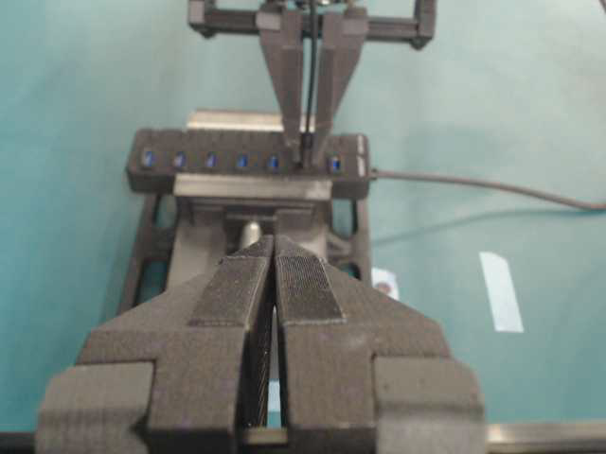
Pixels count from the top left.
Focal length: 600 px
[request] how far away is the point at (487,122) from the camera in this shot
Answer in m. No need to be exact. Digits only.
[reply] 0.43
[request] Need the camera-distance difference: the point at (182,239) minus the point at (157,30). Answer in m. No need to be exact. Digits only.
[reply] -0.15
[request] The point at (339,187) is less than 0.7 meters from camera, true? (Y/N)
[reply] Y
